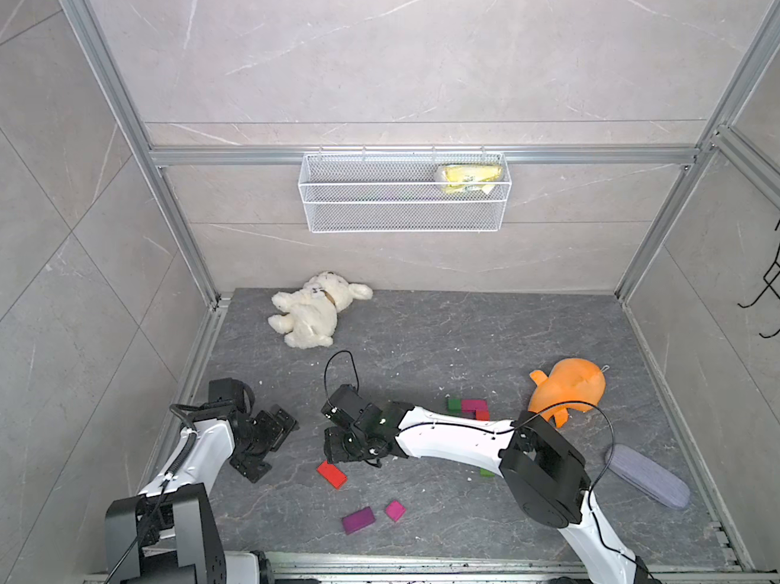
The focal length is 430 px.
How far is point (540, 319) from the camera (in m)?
1.180
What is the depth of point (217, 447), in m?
0.588
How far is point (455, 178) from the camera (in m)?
0.870
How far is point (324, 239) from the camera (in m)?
1.131
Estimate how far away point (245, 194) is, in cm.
103.0
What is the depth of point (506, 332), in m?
1.153
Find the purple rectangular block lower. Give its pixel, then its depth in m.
(357, 519), 0.843 m
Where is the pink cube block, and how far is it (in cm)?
(395, 510), 84.7 cm
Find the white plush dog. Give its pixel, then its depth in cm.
(307, 317), 104.6 cm
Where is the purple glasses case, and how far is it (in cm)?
(635, 467), 87.6 cm
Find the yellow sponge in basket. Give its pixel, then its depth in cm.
(462, 178), 86.4 cm
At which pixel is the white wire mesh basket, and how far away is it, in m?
(382, 198), 0.902 m
